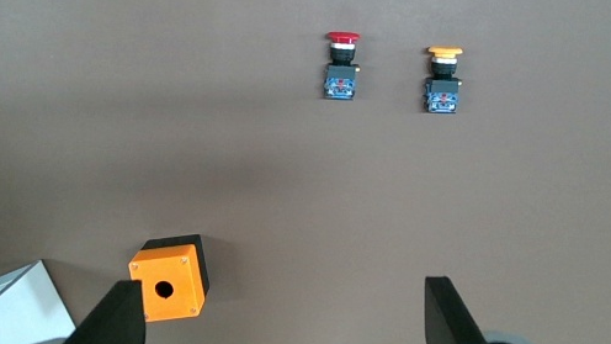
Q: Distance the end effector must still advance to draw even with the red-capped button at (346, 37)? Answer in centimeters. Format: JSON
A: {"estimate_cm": 39}
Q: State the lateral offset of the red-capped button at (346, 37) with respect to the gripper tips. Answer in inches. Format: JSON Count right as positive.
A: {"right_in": 2}
